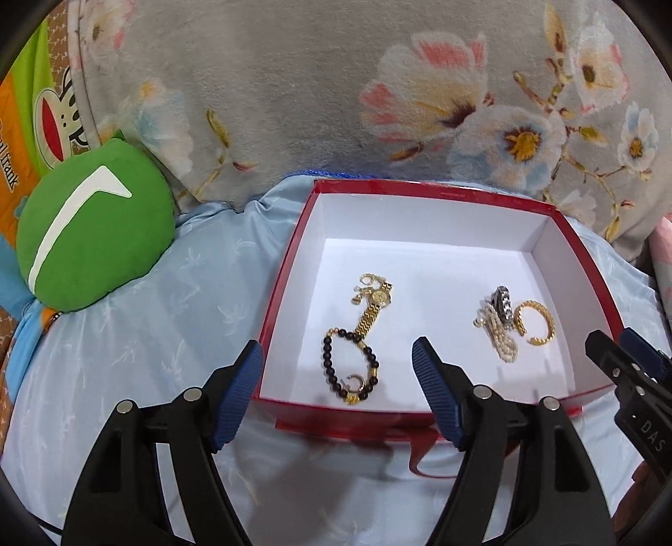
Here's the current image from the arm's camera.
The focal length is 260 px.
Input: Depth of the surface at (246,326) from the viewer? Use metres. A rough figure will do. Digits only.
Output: 0.26
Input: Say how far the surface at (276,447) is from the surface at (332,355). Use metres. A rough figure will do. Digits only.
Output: 0.10
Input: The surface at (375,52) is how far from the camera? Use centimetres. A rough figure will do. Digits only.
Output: 23
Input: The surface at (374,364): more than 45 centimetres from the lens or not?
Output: No.
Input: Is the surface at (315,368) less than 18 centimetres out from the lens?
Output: No.
